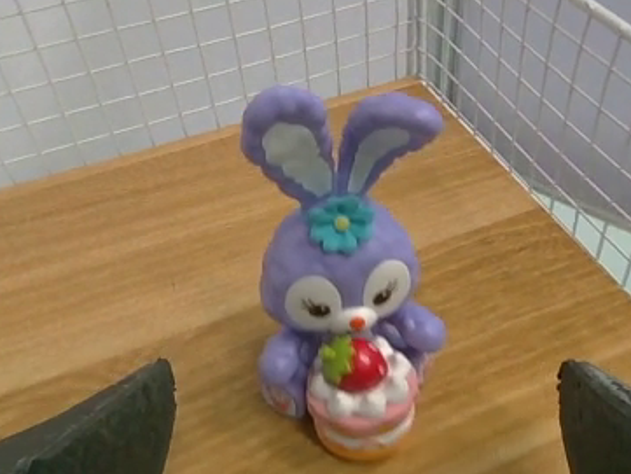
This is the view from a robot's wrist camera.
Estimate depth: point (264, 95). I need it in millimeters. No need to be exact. 118
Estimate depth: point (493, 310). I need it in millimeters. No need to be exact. 197
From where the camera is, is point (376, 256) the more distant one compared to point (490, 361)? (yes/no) no
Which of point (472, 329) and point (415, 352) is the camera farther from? point (472, 329)
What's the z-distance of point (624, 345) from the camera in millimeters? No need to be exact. 183
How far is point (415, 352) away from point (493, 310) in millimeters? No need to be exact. 41
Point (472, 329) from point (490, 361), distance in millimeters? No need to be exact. 12
